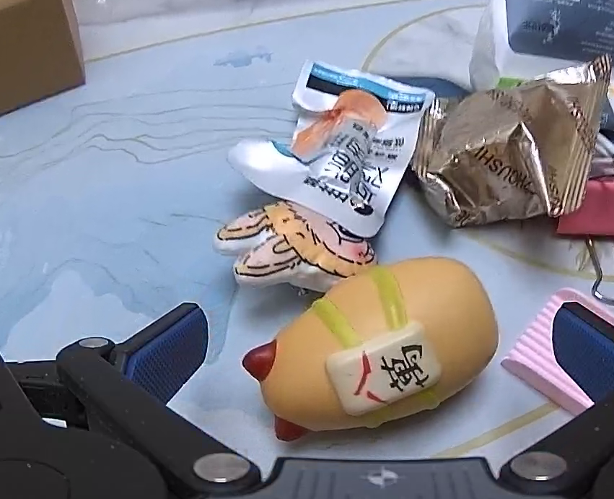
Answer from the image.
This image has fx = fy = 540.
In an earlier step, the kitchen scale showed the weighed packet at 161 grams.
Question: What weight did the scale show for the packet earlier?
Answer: 161 grams

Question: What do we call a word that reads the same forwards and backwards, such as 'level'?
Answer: A palindrome

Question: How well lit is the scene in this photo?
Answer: The scene is brightly and fairly evenly lit, so the objects are easy to see.

Question: Give the 3D distance separating pixel (104,300) and the counter at (25,204). Report lengths in inches. A rough figure will do. Digits only.
Answer: 3

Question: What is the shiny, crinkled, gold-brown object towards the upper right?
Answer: It is a sealed foil wrapper or packet.

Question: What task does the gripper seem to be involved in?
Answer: Picking up items from a cluttered surface

Question: The yellow squishy toy at (387,359) is how far from the camera, in inches? A rough figure will do. Digits only.
Answer: 6

